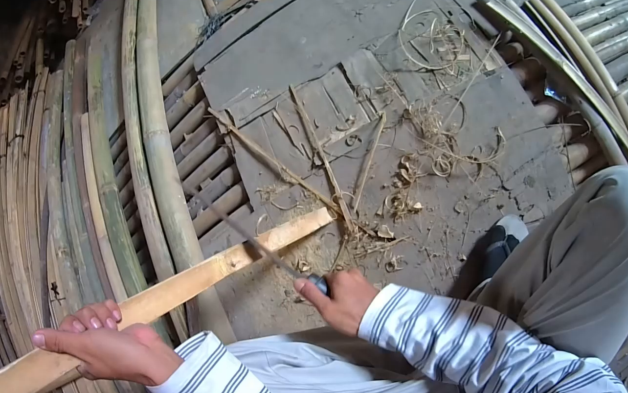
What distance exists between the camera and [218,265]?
1.274 feet

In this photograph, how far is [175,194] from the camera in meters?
0.769

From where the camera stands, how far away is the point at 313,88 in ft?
2.323

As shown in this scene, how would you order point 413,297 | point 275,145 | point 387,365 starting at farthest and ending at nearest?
1. point 275,145
2. point 387,365
3. point 413,297

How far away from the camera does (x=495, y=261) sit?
48.9 cm

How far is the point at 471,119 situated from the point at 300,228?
415mm

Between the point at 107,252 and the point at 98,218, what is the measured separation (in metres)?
0.140

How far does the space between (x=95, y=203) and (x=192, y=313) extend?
657 mm

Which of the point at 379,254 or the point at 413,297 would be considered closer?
the point at 413,297

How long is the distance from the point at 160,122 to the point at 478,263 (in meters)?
0.917

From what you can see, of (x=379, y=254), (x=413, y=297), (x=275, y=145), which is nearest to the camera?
(x=413, y=297)

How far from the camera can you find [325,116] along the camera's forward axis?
689 millimetres

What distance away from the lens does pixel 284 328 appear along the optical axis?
0.704 metres

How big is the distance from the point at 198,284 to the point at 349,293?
7.54 inches

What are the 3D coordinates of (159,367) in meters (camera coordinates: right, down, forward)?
(-0.152, 0.158, 0.228)

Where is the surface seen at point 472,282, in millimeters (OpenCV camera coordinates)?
(306, 159, 508)

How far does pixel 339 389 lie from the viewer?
1.059 ft

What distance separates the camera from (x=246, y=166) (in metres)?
0.761

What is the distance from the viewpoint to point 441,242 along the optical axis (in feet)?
1.880

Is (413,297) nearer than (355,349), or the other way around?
(413,297)

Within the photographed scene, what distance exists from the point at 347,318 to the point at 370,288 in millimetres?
54

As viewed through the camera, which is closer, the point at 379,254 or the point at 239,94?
the point at 379,254

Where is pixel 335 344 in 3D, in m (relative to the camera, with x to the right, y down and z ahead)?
(0.032, 0.231, 0.432)
